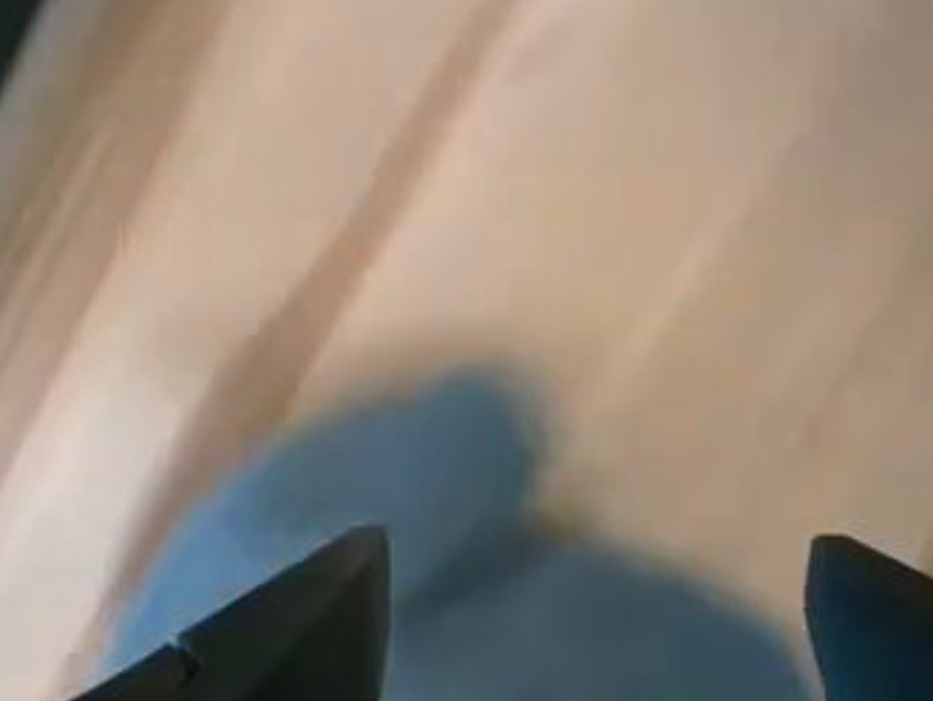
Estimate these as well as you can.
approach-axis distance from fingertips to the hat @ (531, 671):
0.144 meters
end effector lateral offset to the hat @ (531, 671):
left: 0.012 meters
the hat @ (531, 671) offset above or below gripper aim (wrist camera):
down: 0.114 meters
